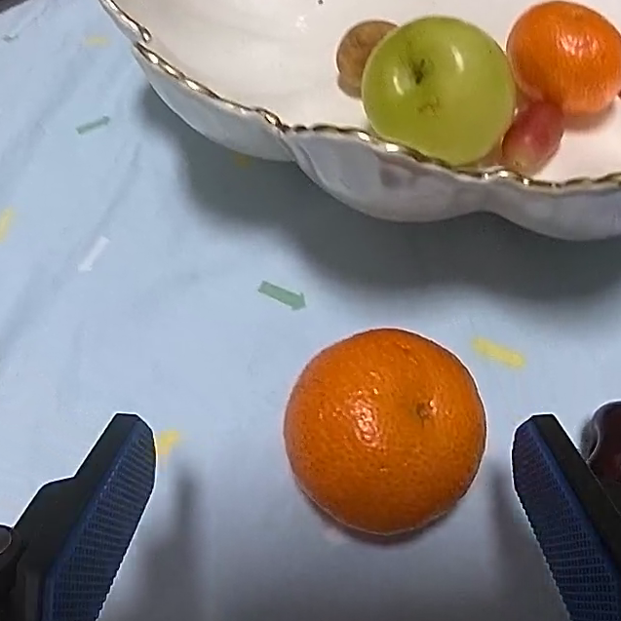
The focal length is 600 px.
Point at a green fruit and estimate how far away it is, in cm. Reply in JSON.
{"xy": [435, 81], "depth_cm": 16.4}
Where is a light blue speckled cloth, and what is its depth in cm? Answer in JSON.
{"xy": [23, 252], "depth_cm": 19.3}
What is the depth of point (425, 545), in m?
0.136
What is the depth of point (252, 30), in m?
0.240
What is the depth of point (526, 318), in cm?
17.1
